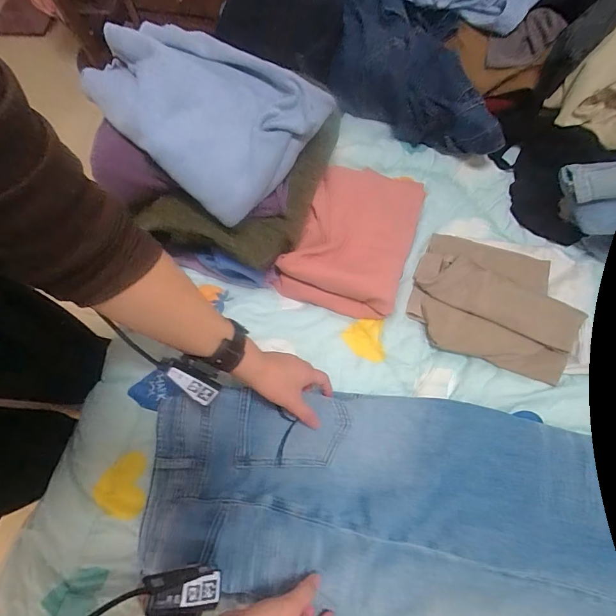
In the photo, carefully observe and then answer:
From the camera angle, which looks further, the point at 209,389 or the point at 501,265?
the point at 501,265

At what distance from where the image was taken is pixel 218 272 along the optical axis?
2.102 feet

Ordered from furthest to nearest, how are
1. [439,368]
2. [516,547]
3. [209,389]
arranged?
[439,368] → [516,547] → [209,389]

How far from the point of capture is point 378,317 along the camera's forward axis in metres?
0.638

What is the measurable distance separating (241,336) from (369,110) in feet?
1.745

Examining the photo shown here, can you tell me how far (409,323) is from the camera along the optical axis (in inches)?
24.69

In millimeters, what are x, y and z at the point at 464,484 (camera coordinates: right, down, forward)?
(208, 233, 504)

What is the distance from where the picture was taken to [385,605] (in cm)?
46.9

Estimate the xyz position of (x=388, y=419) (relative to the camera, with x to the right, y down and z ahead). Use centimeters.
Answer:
(11.7, 16.2, 55.1)

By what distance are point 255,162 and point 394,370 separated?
1.216ft

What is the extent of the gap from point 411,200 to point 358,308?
22.0 cm

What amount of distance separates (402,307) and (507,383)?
0.634 feet

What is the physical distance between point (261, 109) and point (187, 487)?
52.2 centimetres

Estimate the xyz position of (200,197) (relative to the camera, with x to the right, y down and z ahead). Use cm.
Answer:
(-13.8, -14.2, 48.8)

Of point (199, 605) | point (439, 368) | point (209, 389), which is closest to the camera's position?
point (199, 605)

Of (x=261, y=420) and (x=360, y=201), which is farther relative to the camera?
(x=360, y=201)

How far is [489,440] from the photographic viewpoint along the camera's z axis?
516 mm

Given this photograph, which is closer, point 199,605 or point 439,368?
point 199,605

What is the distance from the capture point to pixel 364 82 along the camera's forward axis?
72.0 cm

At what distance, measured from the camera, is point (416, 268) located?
639mm

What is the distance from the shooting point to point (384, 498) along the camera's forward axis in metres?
0.509

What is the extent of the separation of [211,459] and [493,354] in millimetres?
447

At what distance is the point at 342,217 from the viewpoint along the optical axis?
0.621 meters
